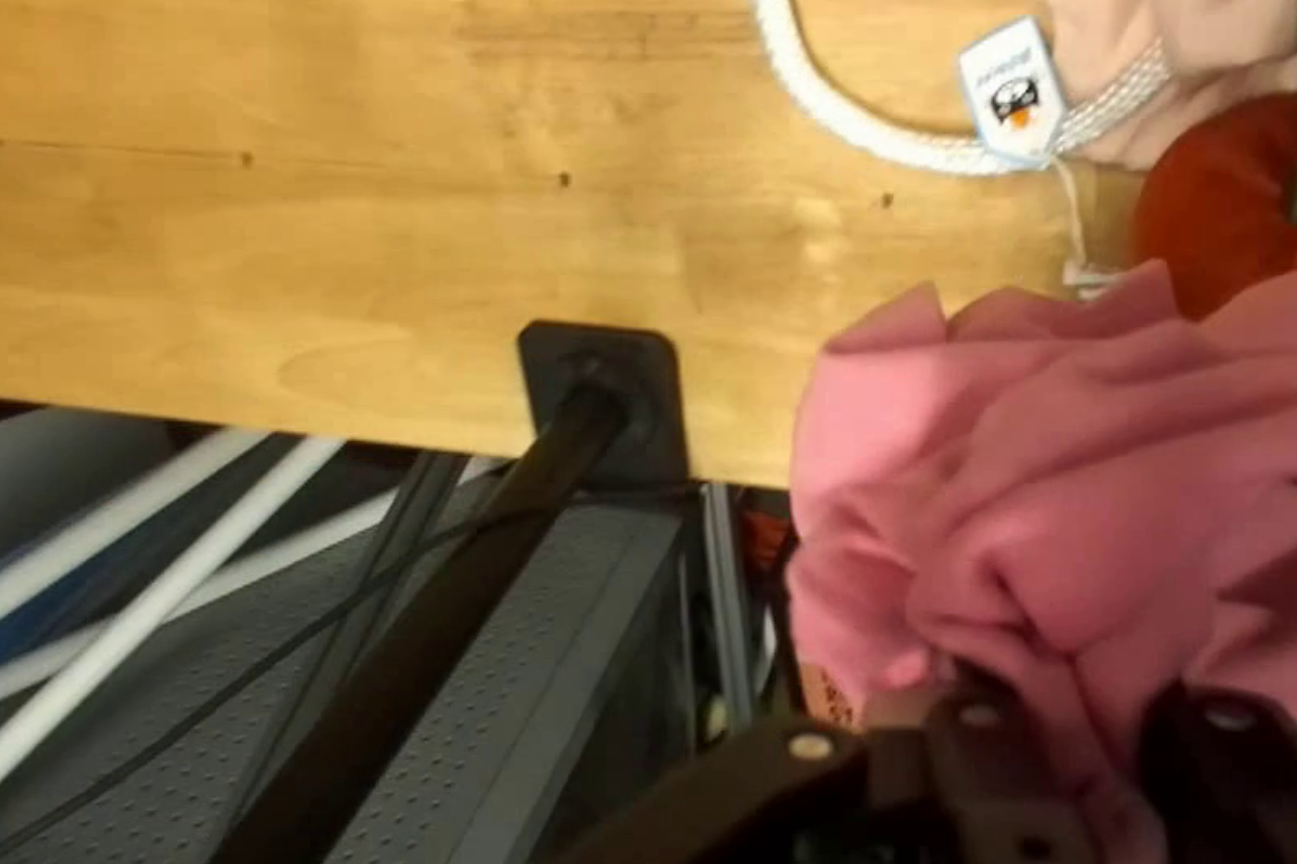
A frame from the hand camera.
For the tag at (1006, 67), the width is 3 cm.
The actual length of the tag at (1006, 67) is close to 5 cm.
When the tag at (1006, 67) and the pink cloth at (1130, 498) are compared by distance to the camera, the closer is the pink cloth.
